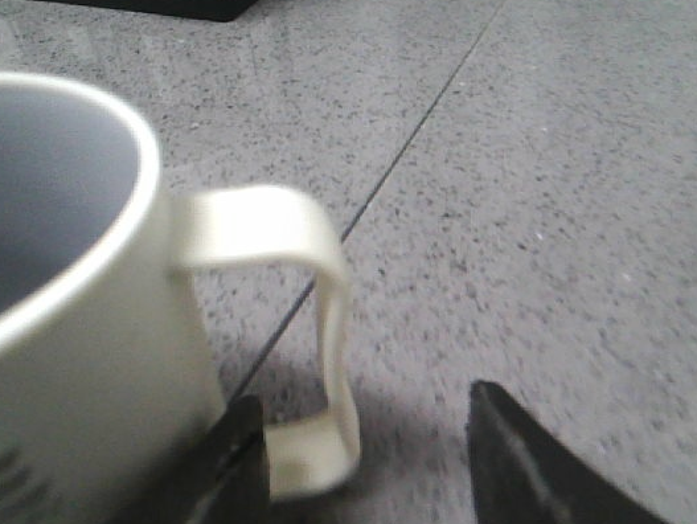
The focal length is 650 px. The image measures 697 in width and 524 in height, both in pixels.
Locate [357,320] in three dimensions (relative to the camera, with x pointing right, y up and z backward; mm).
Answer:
(3, -16, -176)

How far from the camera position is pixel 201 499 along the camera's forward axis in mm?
80

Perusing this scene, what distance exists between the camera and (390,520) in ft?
0.430

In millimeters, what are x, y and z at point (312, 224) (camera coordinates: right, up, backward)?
(-5, 5, -90)

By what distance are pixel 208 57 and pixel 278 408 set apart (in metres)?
0.241

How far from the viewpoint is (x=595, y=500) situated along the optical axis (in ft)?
0.250

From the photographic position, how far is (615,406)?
0.495ft

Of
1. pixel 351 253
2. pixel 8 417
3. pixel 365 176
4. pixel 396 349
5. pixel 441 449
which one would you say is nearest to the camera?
pixel 8 417

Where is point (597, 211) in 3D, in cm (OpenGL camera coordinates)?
(8.3, 1.7, -21.4)

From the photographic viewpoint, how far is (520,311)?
17.7cm

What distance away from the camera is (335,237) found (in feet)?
0.307

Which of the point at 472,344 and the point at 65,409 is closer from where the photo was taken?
the point at 65,409

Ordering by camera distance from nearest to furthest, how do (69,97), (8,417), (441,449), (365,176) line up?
(8,417)
(69,97)
(441,449)
(365,176)

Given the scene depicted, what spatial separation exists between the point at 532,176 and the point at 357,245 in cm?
7.3

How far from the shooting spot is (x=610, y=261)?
0.194m

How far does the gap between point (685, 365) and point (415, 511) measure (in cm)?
8.0

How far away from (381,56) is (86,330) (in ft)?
0.897

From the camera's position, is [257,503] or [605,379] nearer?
[257,503]

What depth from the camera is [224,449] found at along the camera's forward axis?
92mm

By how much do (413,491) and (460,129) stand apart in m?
0.157

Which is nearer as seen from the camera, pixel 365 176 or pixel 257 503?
pixel 257 503

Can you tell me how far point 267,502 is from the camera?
0.110 metres

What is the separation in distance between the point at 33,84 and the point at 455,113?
187 mm
